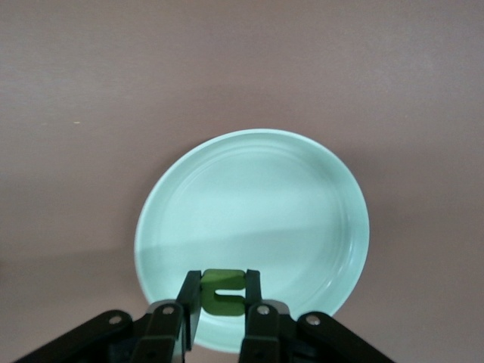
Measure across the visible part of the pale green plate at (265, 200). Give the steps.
True size ≈ 19.2 cm
Edge pixels: (143, 208), (368, 233)
Size in pixels = sqrt((368 - 143)^2 + (233 - 208)^2) = 226 px
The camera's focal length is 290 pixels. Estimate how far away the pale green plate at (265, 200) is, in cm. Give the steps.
Depth = focal length * true size / size in pixels = 290 * 19.2 / 226 = 24.6 cm
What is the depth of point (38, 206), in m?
0.234
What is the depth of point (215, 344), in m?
0.260
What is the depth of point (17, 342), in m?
0.253
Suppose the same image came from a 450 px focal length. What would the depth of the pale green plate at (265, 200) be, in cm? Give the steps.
Depth = focal length * true size / size in pixels = 450 * 19.2 / 226 = 38.2 cm
